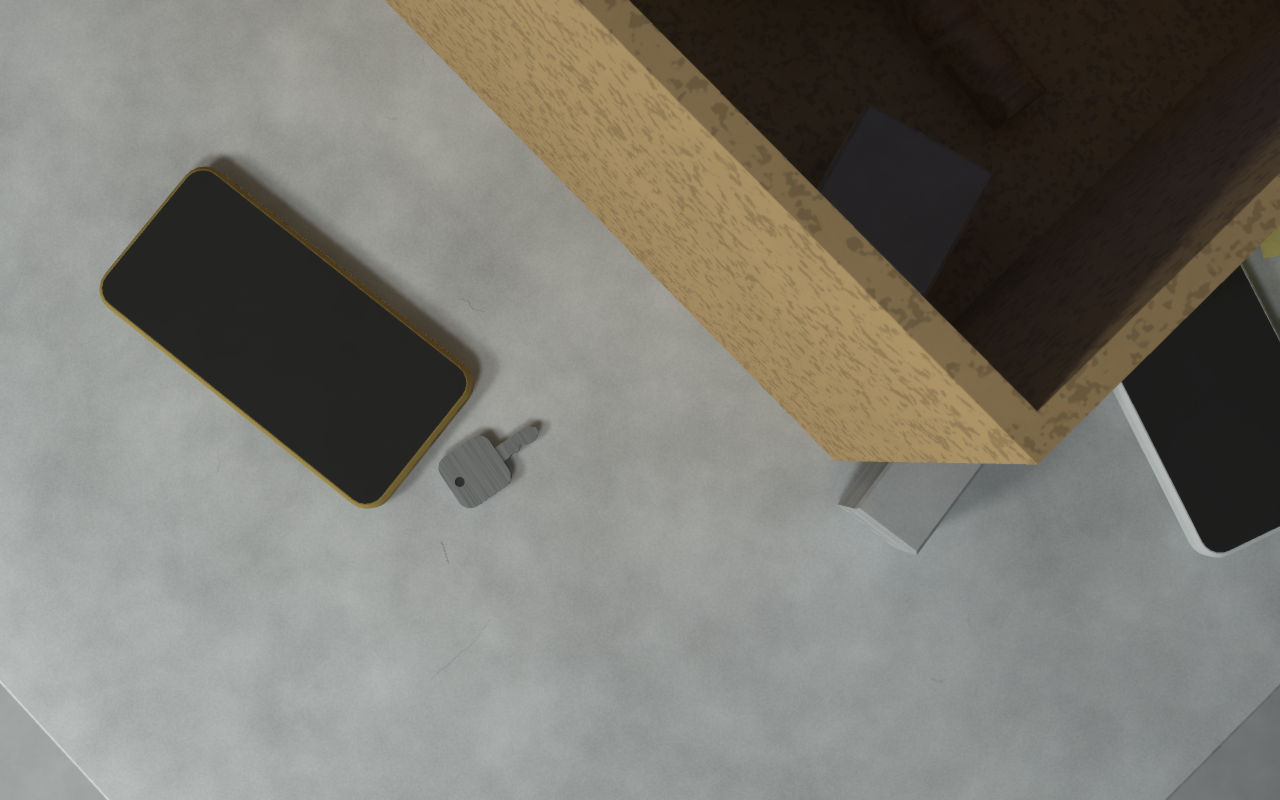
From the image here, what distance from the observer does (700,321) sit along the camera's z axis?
420mm

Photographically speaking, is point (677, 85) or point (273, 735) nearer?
point (677, 85)

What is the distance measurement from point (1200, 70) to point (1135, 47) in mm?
28

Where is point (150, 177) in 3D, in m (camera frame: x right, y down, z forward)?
(-0.203, -0.092, 0.430)

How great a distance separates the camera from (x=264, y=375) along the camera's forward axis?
417 mm

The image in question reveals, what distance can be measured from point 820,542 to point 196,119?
0.312 metres

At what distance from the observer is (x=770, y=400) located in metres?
0.423

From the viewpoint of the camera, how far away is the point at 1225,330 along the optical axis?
41.5 centimetres

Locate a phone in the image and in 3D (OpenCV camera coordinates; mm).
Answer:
(286, 337), at (-143, -25, 418)

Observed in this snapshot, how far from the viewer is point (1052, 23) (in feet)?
1.404

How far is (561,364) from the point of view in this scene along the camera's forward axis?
1.393 ft

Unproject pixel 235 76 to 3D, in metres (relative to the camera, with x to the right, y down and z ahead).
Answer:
(-0.169, -0.135, 0.432)

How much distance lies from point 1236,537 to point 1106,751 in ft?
0.326

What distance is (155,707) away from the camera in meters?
0.418

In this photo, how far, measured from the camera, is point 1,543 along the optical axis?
42.2cm

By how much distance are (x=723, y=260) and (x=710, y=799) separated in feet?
0.769

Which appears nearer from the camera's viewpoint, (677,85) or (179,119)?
(677,85)
